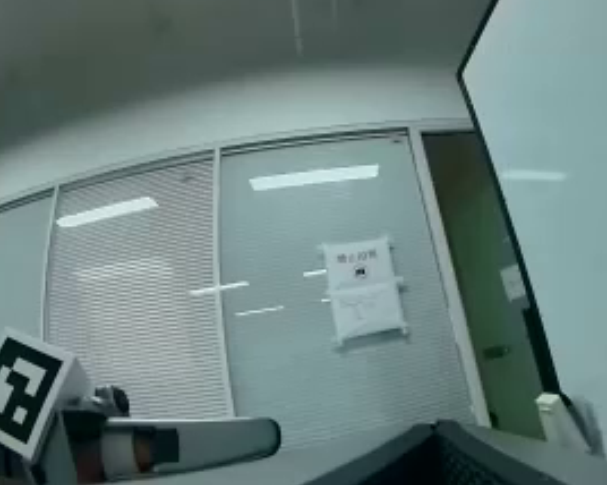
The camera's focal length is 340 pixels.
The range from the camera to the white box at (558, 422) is 14.3 in.
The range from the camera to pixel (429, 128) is 72.5 in.
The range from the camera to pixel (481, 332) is 58.6 in.
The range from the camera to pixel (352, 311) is 61.5 in.
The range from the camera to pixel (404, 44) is 84.2 in.
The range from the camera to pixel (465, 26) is 84.5 in.
